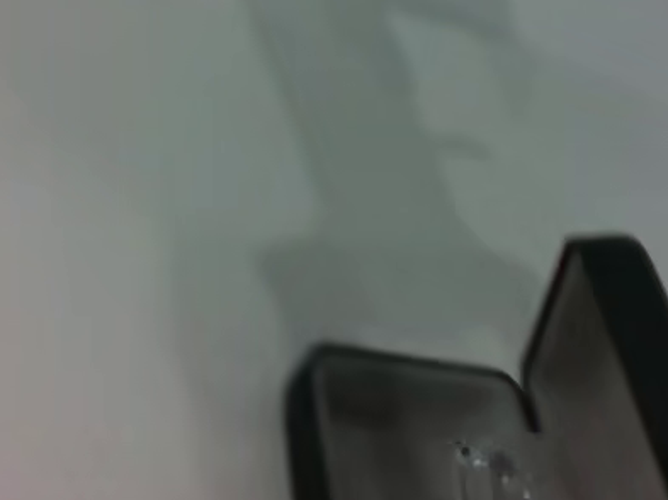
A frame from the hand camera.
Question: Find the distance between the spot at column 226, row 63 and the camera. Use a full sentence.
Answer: The spot at column 226, row 63 appears at a camera distance of 298 millimeters.

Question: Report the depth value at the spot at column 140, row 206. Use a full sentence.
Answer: From where the picture was taken, the spot at column 140, row 206 is about 254 millimeters away.

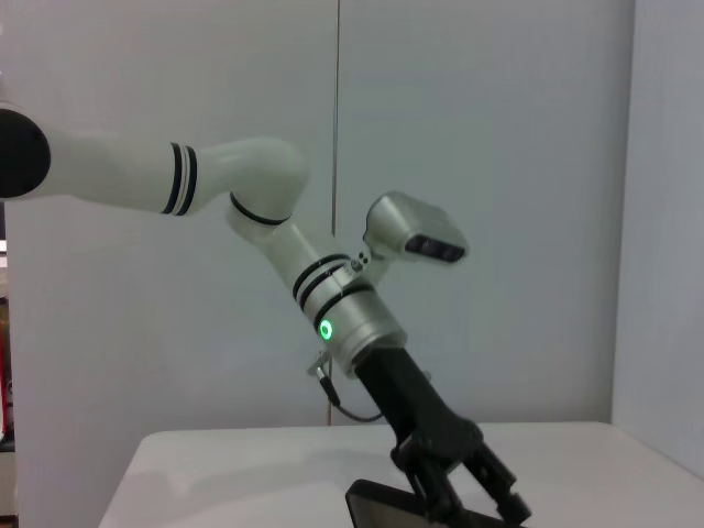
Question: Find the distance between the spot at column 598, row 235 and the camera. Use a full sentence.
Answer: The spot at column 598, row 235 appears at a camera distance of 855 millimeters.

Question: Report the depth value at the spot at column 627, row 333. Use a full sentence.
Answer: From where the picture was taken, the spot at column 627, row 333 is about 821 millimeters away.

